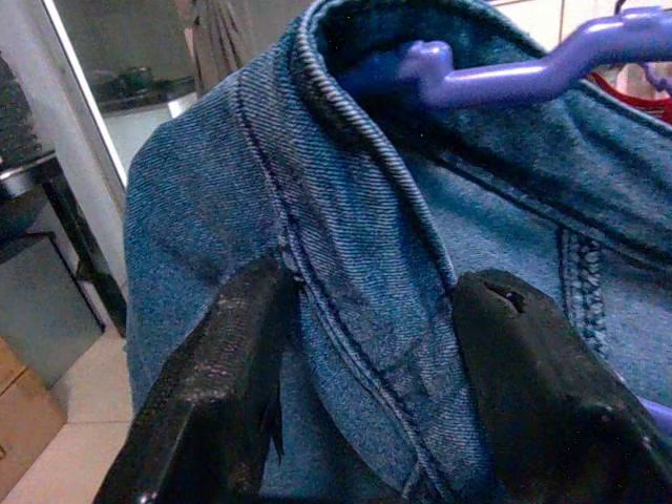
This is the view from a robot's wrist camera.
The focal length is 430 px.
When you look at this photo, can you tell me which of the two, pixel (335,174) or pixel (604,285), is positioned farther away from the camera that took it? Return JSON.
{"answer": "pixel (604,285)"}
What depth does the camera see pixel (378,392) at (inches)? Return JSON.
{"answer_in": 3.7}
Which sits in front relative to the camera, pixel (251,95) or pixel (257,468)? Return JSON.
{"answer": "pixel (257,468)"}
Along the viewing direction, how far away is pixel (238,314) (inches)? Return JSON.
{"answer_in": 2.9}
